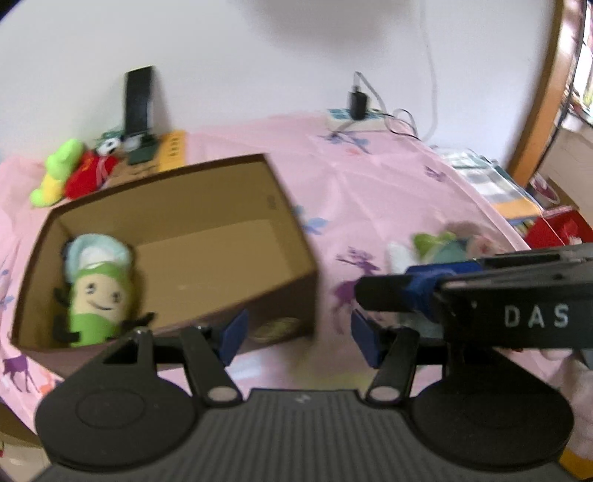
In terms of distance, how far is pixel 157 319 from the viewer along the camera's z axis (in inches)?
10.98

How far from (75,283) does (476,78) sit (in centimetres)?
120.5

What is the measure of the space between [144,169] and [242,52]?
0.347 meters

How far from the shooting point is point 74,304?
20.6cm

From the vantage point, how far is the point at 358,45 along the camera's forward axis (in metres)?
0.572

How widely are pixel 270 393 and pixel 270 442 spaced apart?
0.015 m

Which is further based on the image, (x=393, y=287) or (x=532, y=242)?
(x=532, y=242)

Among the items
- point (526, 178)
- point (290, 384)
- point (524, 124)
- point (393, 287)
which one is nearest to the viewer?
point (393, 287)

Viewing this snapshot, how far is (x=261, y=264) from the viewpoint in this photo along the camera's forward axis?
0.346 meters

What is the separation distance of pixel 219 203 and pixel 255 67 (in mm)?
415

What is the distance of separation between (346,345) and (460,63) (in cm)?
95.1

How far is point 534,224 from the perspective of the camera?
0.462 metres

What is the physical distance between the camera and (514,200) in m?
0.627

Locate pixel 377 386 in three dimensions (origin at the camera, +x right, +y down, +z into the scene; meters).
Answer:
(0.018, 0.035, 0.060)

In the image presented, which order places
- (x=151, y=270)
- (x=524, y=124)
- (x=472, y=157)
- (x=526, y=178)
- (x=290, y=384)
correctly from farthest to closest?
(x=526, y=178) → (x=524, y=124) → (x=472, y=157) → (x=151, y=270) → (x=290, y=384)

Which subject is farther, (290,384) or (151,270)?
(151,270)

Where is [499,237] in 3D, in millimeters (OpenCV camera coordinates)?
(337, -15, 391)

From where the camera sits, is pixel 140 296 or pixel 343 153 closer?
pixel 140 296

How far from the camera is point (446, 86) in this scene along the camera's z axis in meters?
0.725

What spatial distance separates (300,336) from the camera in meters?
0.274

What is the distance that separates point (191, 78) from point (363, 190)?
47.1 cm

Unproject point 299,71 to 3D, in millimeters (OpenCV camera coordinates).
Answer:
(-11, -434, 589)

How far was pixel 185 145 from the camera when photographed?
21.85 inches
